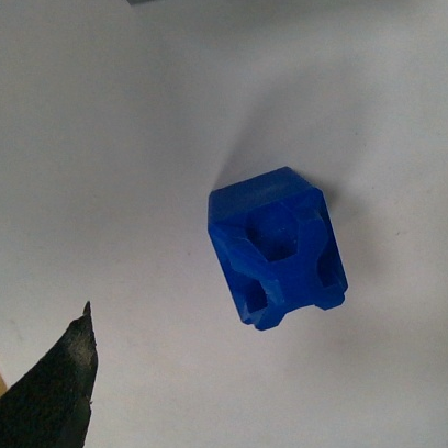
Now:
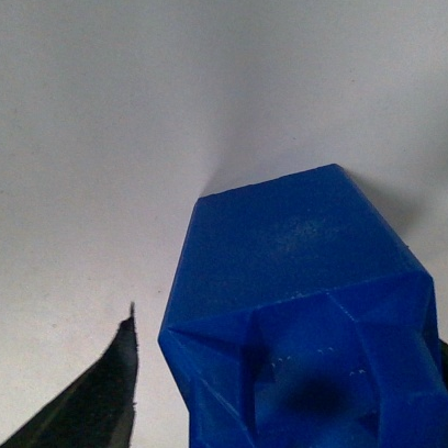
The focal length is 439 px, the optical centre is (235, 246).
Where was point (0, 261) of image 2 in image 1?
[91, 240]
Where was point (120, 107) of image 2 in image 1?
[165, 142]
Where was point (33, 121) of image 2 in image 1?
[116, 153]
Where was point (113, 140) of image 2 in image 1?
[161, 160]
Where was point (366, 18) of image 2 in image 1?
[293, 87]
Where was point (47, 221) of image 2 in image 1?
[121, 212]
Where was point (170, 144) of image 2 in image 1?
[193, 161]
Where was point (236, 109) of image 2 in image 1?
[229, 139]
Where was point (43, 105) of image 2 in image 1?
[122, 144]
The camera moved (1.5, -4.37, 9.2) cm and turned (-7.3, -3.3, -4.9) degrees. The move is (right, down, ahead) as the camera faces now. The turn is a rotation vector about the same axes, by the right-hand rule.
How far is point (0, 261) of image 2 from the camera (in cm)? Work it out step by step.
In image 1: (91, 240)
Lens distortion: small
With the camera's turn undone = (91, 240) rotated by (7.3, 3.3, 4.9) degrees = (120, 173)
Parallax in x = 120 - 0 = 120 px
Pixels from centre = 120 - 235 = -115 px
Depth = (focal length * move right - pixels from centre * move ahead) / parallax = (439 * 1.5 - (-115) * 9.2) / 120 = (658.5 - (-1058)) / 120 = 1716.5 / 120 = 14.3 cm
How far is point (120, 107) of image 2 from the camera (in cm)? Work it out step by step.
In image 1: (165, 142)
Lens distortion: small
With the camera's turn undone = (165, 142) rotated by (7.3, 3.3, 4.9) degrees = (200, 77)
Parallax in x = 200 - 120 = 80 px
Pixels from centre = 200 - 235 = -35 px
Depth = (focal length * move right - pixels from centre * move ahead) / parallax = (439 * 1.5 - (-35) * 9.2) / 80 = (658.5 - (-322)) / 80 = 980.5 / 80 = 12.3 cm
